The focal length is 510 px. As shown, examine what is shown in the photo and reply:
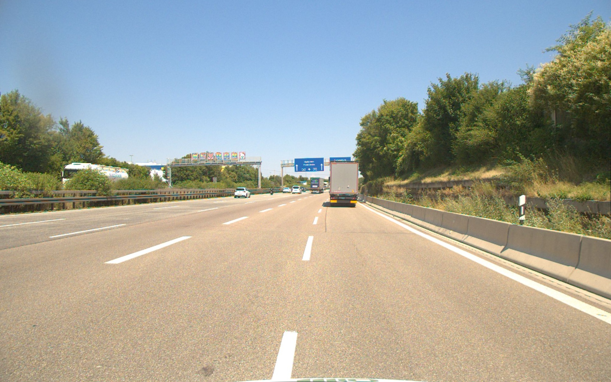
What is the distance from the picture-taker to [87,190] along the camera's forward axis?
36.4 meters

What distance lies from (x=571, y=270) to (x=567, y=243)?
2.11ft

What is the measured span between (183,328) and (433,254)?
8.45 metres

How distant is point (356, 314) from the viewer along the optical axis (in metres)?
6.52

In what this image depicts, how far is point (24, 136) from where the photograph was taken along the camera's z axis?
217 ft

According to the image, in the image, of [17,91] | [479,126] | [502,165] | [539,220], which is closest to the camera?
[539,220]

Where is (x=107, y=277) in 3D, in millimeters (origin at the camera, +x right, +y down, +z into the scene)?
(-3571, 1502, 9043)

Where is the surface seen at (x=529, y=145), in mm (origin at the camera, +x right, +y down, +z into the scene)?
(7606, -1396, 17864)

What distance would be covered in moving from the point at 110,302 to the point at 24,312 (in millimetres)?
1045

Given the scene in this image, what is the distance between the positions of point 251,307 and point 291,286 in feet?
5.51

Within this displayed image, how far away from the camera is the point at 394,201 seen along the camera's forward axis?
38833mm

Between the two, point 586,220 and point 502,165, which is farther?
point 502,165

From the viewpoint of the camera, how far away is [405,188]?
3404cm

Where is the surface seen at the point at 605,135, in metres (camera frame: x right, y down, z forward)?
(8.20, -1.38, 14.28)

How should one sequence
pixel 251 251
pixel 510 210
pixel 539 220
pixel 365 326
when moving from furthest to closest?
pixel 510 210, pixel 251 251, pixel 539 220, pixel 365 326

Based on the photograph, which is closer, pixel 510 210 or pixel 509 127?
pixel 510 210

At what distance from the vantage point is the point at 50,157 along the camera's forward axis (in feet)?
249

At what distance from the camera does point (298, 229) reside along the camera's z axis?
20545mm

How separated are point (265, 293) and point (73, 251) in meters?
7.00

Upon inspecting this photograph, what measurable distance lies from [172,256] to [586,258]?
8.58 metres

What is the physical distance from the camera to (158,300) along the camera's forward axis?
7213mm

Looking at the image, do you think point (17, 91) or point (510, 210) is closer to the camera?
point (510, 210)

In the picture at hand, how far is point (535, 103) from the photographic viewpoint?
1683 centimetres
